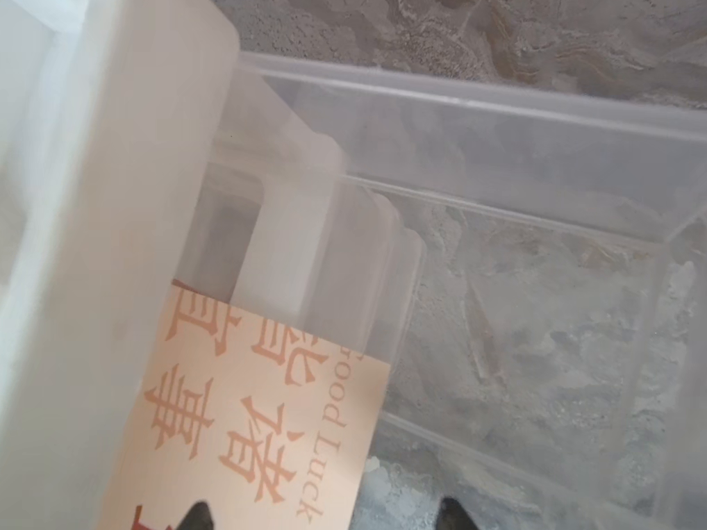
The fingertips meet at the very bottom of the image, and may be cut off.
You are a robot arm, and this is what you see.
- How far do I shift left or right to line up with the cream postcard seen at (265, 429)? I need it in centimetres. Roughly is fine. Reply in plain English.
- In the left-right direction, the cream postcard seen at (265, 429) is displaced from the claw by 2 cm left.
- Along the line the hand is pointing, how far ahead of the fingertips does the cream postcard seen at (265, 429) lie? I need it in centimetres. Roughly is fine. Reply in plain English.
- Projected onto the approach axis, the distance from the fingertips to the cream postcard seen at (265, 429) comes to 4 cm.
